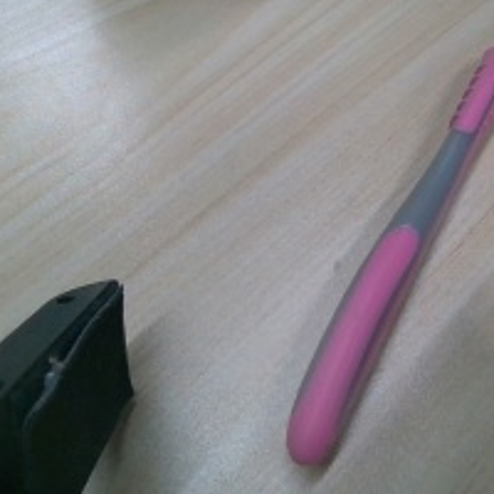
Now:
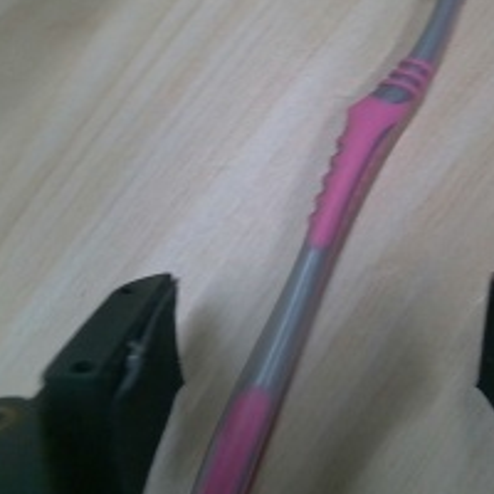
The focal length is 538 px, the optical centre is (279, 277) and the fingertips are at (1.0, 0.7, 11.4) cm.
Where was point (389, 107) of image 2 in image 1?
out of view
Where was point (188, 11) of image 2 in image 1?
out of view
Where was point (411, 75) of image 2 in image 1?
out of view
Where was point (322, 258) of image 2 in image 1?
[466, 147]
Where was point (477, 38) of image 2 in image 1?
out of view
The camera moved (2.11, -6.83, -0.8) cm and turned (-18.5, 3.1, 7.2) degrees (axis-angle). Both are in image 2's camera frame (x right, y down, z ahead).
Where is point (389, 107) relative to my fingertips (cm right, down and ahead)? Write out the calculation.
Match in image 1: out of view, so can't triangulate
Estimated depth ≈ 12.5 cm
Right of the camera = (x - centre x) × depth / focal length = (389 - 279) × 12.5 / 538 = 2.6 cm
Down from the camera = (y - centre y) × depth / focal length = (107 - 277) × 12.5 / 538 = -3.9 cm
Offset = (right, down, depth) - fingertips = (2.6, -3.9, 12.5) - (1.0, 0.7, 11.4) = (1.6, -4.6, 1.1) cm
Would the fingertips close on that exact spot? no
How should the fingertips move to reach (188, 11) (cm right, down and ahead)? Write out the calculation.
Match in image 1: out of view, so can't triangulate
Estimated depth ≈ 13.6 cm
Right of the camera = (x - centre x) × depth / focal length = (188 - 279) × 13.6 / 538 = -2.3 cm
Down from the camera = (y - centre y) × depth / focal length = (11 - 277) × 13.6 / 538 = -6.7 cm
Offset = (right, down, depth) - fingertips = (-2.3, -6.7, 13.6) - (1.0, 0.7, 11.4) = (-3.3, -7.4, 2.2) cm
Would the fingertips close on that exact spot? no
